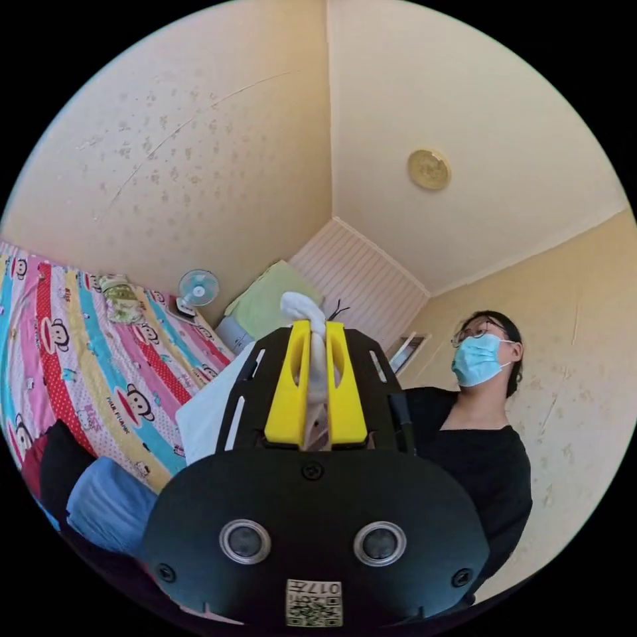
Query: distance from camera to the surface at 330,282? (Unit: feet) Roughly is fine.
Result: 9 feet
Query: For this image, determine the depth of the surface at 320,202. (Unit: feet) Roughly is fine.
Result: 8 feet
Query: Q: distance between the surface at 342,252 and the surface at 234,213? (Unit: feet) Roughly is fine.
Result: 6 feet
Query: Please report the distance between the lens and the surface at 342,252. (Unit: feet) Roughly is fine.
Result: 9 feet
Query: What's the range from the camera to the surface at 397,284? (Unit: feet) Roughly is fine.
Result: 9 feet
